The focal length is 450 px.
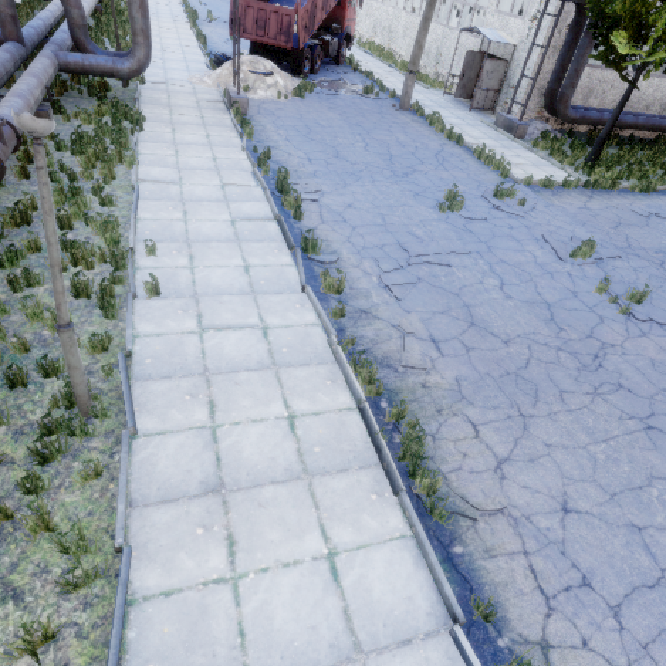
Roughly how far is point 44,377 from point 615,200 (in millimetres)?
17490

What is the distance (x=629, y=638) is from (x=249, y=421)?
4.88 m

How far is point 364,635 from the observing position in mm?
4037

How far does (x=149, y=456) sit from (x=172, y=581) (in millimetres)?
1553

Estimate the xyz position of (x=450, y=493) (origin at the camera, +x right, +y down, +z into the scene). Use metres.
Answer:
(1.47, 2.01, 5.43)

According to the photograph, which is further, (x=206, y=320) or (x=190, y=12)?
(x=190, y=12)

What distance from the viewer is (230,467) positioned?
536 centimetres

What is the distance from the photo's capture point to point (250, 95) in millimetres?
19615

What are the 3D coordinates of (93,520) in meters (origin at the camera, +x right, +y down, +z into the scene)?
(-2.50, 1.97, 4.63)

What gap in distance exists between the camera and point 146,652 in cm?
374

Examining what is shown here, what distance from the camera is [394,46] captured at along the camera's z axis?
34650 mm

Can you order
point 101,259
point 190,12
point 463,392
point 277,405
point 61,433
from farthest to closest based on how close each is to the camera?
point 190,12, point 101,259, point 463,392, point 277,405, point 61,433

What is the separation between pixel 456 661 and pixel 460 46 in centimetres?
3038

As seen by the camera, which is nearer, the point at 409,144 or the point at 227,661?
the point at 227,661

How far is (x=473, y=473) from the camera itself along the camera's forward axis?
5753 mm

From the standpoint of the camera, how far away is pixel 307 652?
153 inches

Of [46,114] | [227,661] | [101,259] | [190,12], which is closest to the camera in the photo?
[227,661]

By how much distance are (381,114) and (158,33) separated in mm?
15829

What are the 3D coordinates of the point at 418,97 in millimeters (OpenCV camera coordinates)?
(4511, -12179, 24984)

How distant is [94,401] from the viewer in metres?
5.85

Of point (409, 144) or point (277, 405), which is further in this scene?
point (409, 144)

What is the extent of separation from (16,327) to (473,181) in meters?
13.5

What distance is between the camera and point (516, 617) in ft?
14.3
